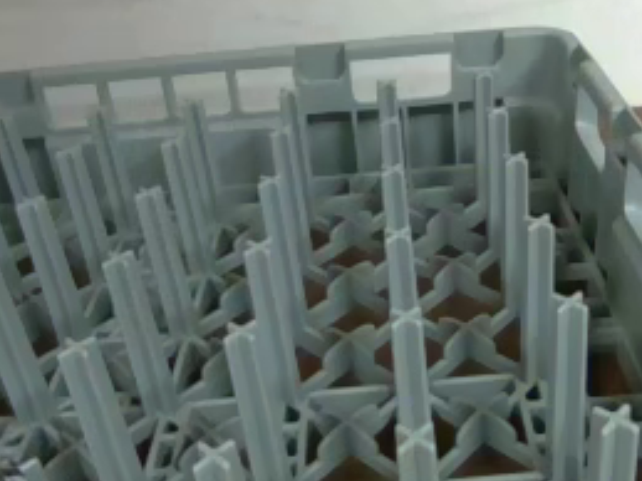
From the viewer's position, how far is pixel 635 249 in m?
0.335

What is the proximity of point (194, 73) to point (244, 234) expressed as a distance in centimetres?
10.5

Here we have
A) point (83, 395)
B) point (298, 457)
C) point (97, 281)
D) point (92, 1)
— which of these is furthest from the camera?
point (92, 1)

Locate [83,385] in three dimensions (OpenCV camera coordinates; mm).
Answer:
(-75, 47, 270)

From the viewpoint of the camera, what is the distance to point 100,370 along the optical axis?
27.2 cm

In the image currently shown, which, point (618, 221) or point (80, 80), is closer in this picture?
point (618, 221)

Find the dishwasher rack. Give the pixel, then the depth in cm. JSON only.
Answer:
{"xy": [363, 353], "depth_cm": 35.7}

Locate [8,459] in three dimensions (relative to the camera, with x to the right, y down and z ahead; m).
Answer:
(-0.121, 0.086, 0.332)

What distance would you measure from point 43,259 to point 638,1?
17.26 inches

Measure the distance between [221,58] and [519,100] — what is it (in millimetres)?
182

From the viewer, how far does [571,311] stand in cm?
26.3

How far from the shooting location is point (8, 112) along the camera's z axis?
0.514 meters

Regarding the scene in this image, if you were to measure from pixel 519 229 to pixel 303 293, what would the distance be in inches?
4.62

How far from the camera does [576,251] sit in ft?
1.361

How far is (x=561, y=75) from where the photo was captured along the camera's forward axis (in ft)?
1.526

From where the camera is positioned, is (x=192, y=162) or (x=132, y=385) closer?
(x=132, y=385)

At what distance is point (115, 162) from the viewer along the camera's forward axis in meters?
0.499

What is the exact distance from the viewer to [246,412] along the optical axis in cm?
27.5
